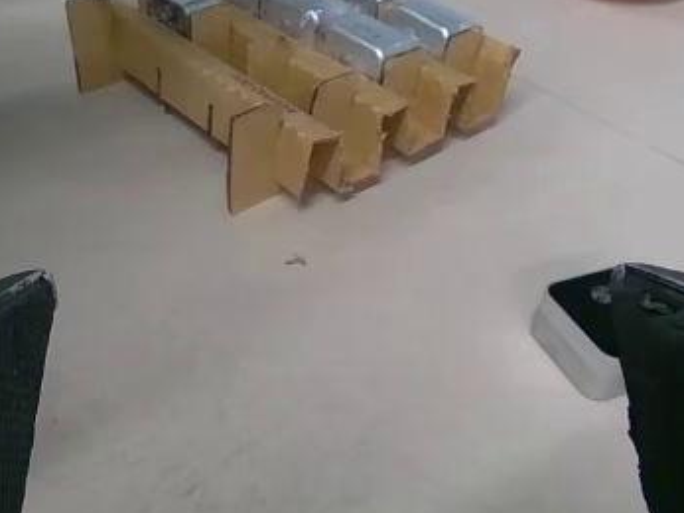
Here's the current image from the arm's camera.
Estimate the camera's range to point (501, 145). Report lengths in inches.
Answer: 16.2 inches from the camera.
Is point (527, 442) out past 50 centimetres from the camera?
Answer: No.
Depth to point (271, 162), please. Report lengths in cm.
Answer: The camera is 34.1 centimetres from point (271, 162).
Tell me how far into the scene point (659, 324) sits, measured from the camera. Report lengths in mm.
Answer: Maybe 91 millimetres.
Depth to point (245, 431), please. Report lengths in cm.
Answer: Approximately 25.4 centimetres.
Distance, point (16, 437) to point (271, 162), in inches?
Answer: Around 10.4 inches, point to point.
